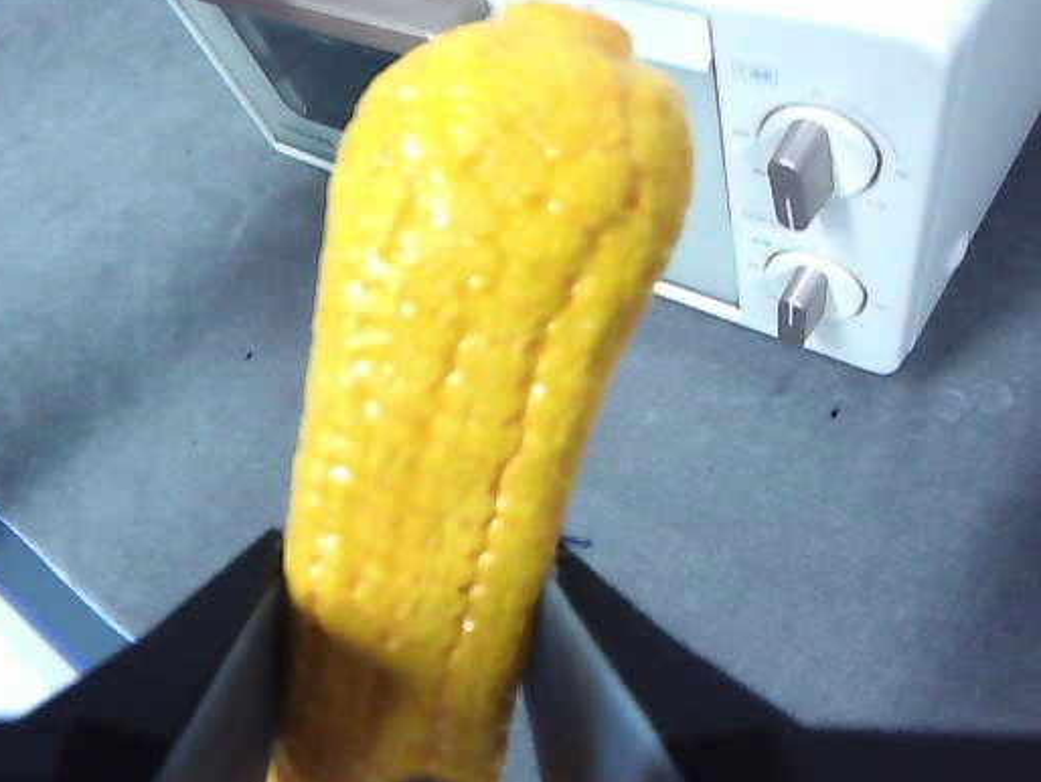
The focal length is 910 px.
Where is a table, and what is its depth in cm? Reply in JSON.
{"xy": [88, 233], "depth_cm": 63.2}
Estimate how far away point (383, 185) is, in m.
0.091
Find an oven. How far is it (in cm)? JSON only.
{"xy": [879, 116], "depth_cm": 25.5}
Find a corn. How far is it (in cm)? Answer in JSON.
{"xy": [487, 355], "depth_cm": 9.2}
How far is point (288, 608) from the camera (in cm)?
11.2
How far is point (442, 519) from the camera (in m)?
0.097
